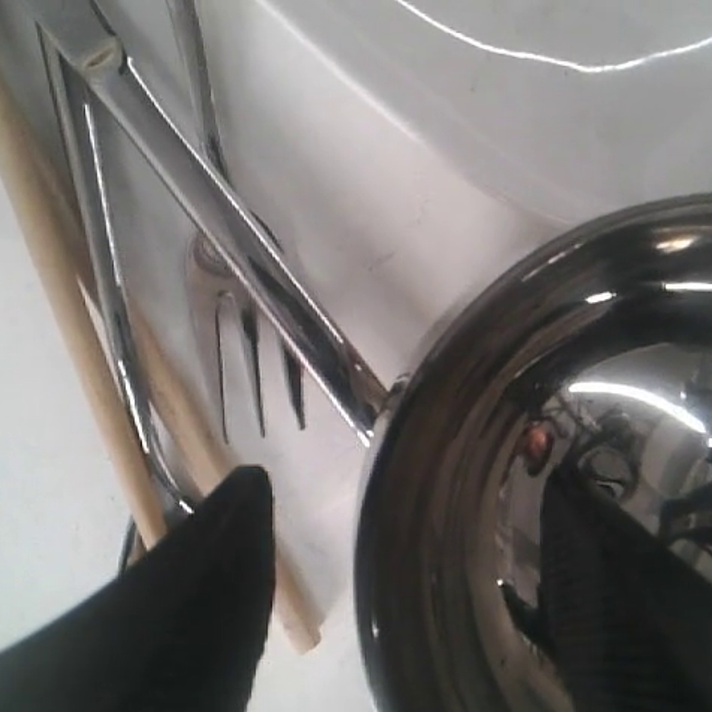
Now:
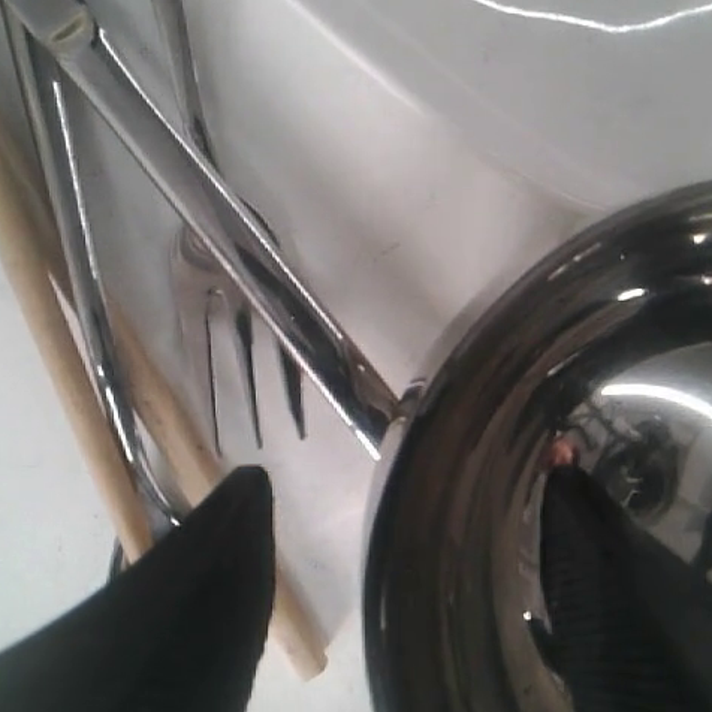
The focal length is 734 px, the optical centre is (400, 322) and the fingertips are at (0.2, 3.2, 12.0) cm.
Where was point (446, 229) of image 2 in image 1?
[434, 241]
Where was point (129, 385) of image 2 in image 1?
[145, 377]
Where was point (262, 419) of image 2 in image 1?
[266, 411]
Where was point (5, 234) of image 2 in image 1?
[38, 239]
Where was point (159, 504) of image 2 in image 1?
[170, 489]
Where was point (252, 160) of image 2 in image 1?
[261, 178]
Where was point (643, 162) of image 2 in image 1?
[612, 184]
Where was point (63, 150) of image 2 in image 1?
[92, 165]
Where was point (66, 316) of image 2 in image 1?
[90, 313]
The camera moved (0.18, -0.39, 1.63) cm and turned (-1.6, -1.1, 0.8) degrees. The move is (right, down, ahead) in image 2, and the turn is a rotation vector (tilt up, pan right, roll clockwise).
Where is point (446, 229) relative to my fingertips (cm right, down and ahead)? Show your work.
In image 1: (434, 241)
Lens distortion: small
Without the rotation = (434, 241) rotated by (1.6, 1.1, -0.8) degrees = (447, 220)
Disparity in y = 220 - 229 = -9 px, too small to triangulate
Estimated depth ≈ 15.7 cm
Right of the camera = (x - centre x) · depth / focal length = (446 - 400) · 15.7 / 734 = 1.0 cm
Down from the camera = (y - centre y) · depth / focal length = (229 - 322) · 15.7 / 734 = -2.0 cm
Offset = (right, down, depth) - fingertips = (1.0, -2.0, 15.7) - (0.2, 3.2, 12.0) = (0.8, -5.2, 3.7) cm
Between the fingers? no
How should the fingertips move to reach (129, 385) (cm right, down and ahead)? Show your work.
In image 1: (145, 377)
Lens distortion: small
Without the rotation = (145, 377) rotated by (1.6, 1.1, -0.8) degrees = (162, 360)
Disparity in x = 162 - 129 = 33 px
Pixels from centre = 162 - 400 = -238 px
Depth = (focal length · move right - pixels from centre · move ahead) / disparity = (734 · 0.18 - (-238) · 1.63) / 33 = (132.12 - (-387.94)) / 33 = 520.06 / 33 = 15.8 cm
Right of the camera = (x - centre x) · depth / focal length = (129 - 400) · 15.8 / 734 = -5.8 cm
Down from the camera = (y - centre y) · depth / focal length = (385 - 322) · 15.8 / 734 = 1.4 cm
Offset = (right, down, depth) - fingertips = (-5.8, 1.4, 15.8) - (0.2, 3.2, 12.0) = (-6.0, -1.8, 3.8) cm
Between the fingers? no
